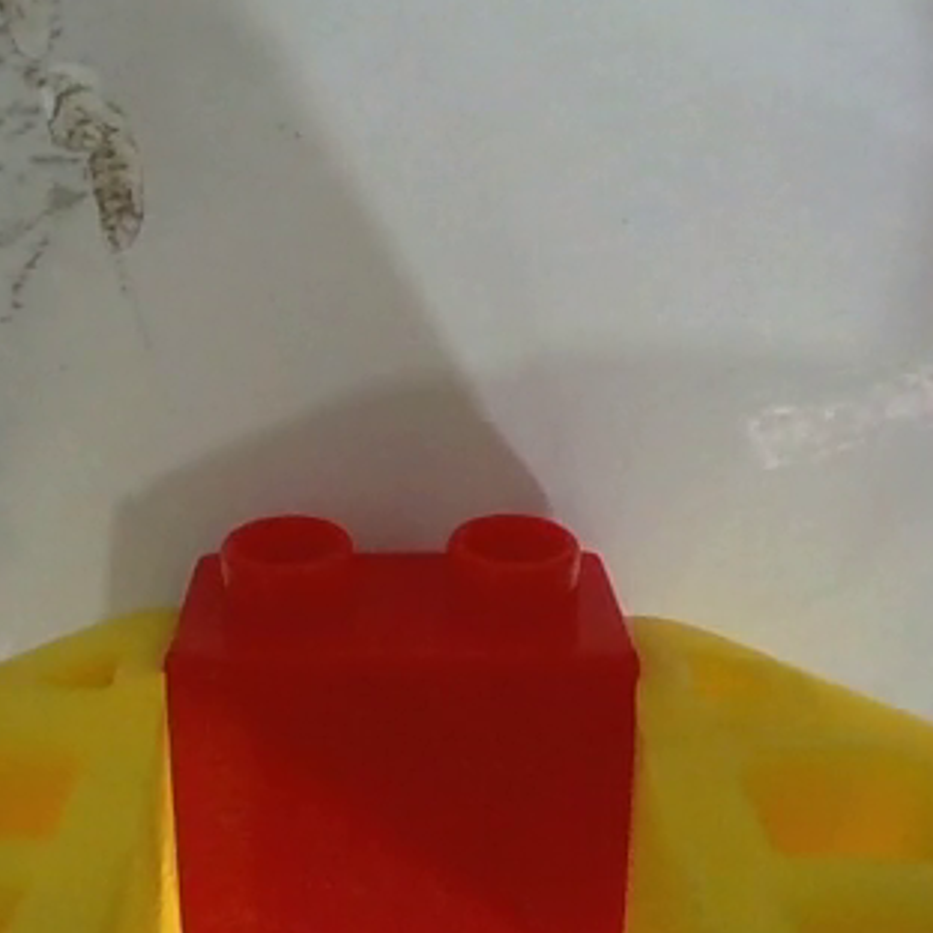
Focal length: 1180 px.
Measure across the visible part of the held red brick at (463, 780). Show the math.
Real span ~ 2.6 cm
Edge pixels: (174, 780), (632, 780)
Span in pixels = 632 - 174 = 458 px
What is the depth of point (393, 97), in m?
0.083
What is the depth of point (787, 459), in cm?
9.1
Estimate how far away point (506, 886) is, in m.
0.079
